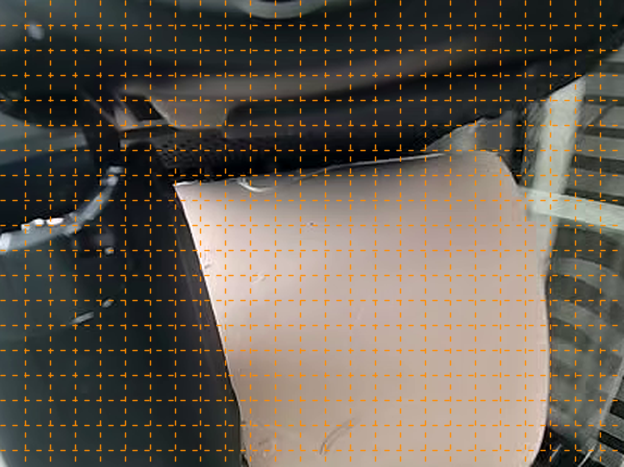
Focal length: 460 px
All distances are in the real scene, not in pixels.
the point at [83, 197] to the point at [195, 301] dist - 2.0 cm
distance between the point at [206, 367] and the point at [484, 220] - 6.2 cm
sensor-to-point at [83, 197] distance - 4.8 cm
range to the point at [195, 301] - 6.0 cm
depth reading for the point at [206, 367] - 6.1 cm
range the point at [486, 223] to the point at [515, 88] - 4.2 cm
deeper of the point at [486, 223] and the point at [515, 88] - The point at [486, 223]
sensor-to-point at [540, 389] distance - 9.6 cm
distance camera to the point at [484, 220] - 9.6 cm
